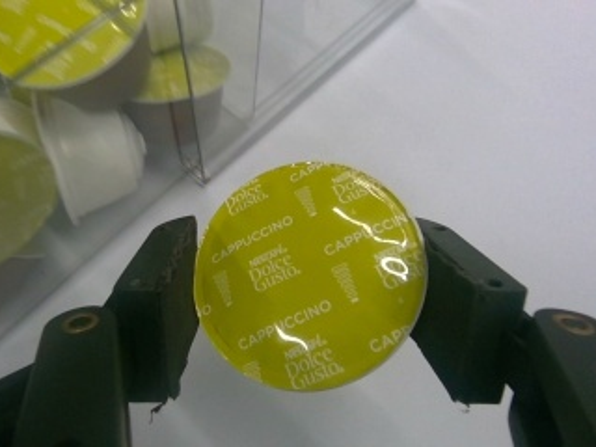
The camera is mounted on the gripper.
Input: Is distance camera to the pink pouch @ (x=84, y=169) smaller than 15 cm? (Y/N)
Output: I'd need a view that shows the pink pouch, and this one doesn't.
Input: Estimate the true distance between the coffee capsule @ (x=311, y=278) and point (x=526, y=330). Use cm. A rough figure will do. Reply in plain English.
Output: About 4 cm, straight-line.
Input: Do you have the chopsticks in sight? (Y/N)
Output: N
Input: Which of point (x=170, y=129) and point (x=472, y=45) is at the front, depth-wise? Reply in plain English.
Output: That's point (x=170, y=129).
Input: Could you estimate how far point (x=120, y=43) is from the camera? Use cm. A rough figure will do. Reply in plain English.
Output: Roughly 11 cm.
